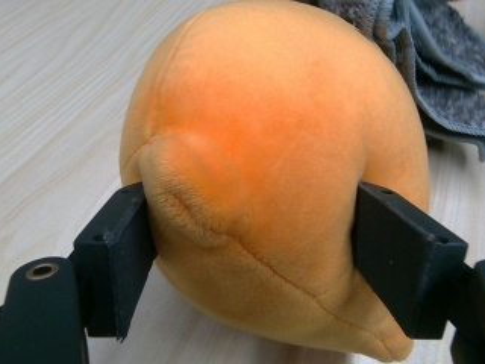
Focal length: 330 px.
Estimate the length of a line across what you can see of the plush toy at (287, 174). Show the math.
Actual size ≈ 9.9 cm
Opposite edges: (120, 156), (428, 191)
Size in pixels = √((428 - 120)² + (191 - 156)²) = 310 px
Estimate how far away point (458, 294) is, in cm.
6.6
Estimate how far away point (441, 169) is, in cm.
20.2
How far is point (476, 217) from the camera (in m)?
0.18
